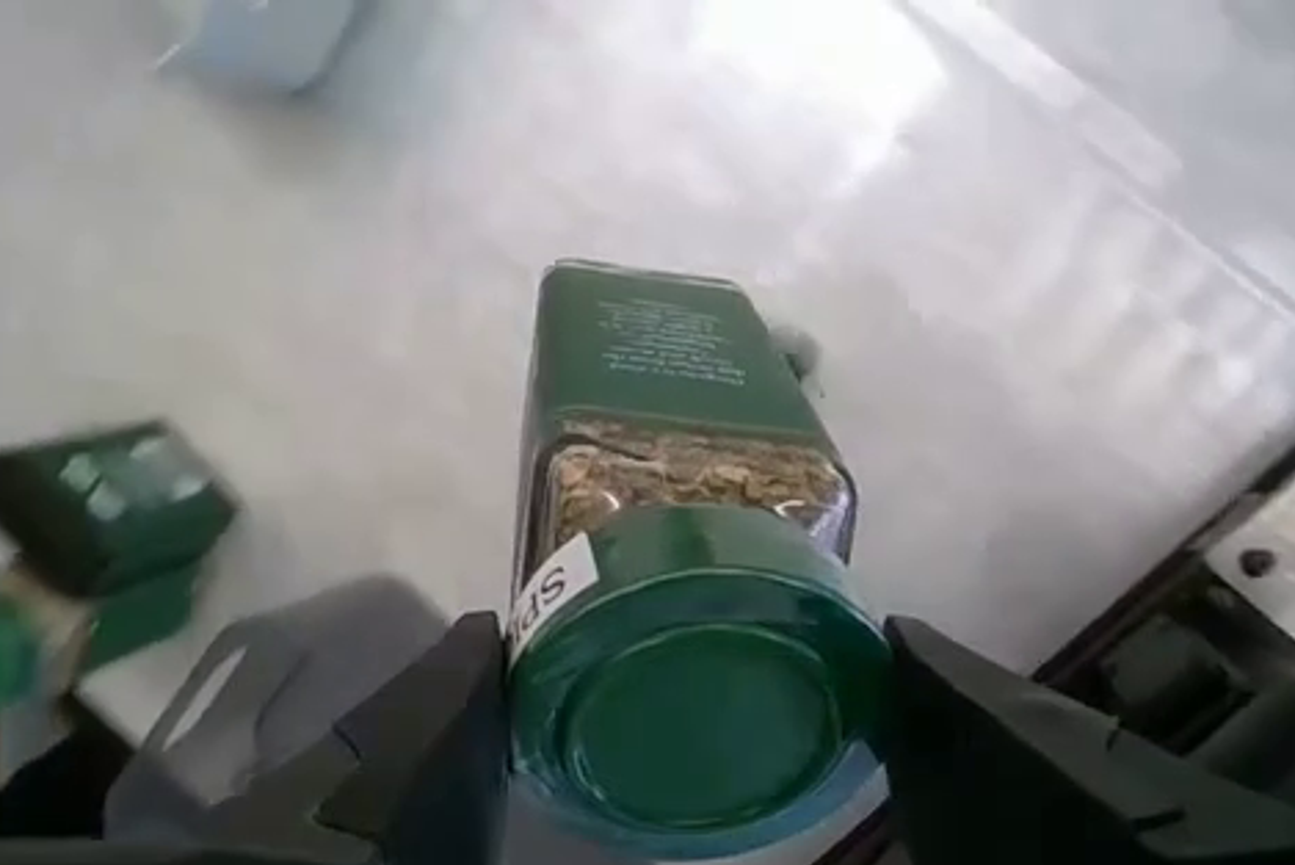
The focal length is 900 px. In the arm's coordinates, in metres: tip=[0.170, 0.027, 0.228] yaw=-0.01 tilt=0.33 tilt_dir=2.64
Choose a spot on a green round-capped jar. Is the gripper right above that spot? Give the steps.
Green round-capped jar: pixel (683, 554)
Spot straight below the gripper: (697, 656)
Gap right in the image: about 0.001 m
Gap up in the image: about 0.017 m
Image right, in the arm's axes = (cos(yaw), sin(yaw)) = (cos(-0.01), sin(-0.01)) = (1.000, -0.010)
Image up, in the arm's axes = (-sin(yaw), cos(yaw)) = (0.010, 1.000)
Move = gap right * image right + gap up * image up = 0.001 * (1.000, -0.010) + 0.017 * (0.010, 1.000) = (0.001, 0.017) m
New position = tip + move = (0.170, 0.027) + (0.001, 0.017) = (0.171, 0.044) m
Length of the move = sqrt(0.001^2 + 0.017^2) = 0.017 m
Lined up (within 0.02 m)? 0.017 < 0.02, so yes
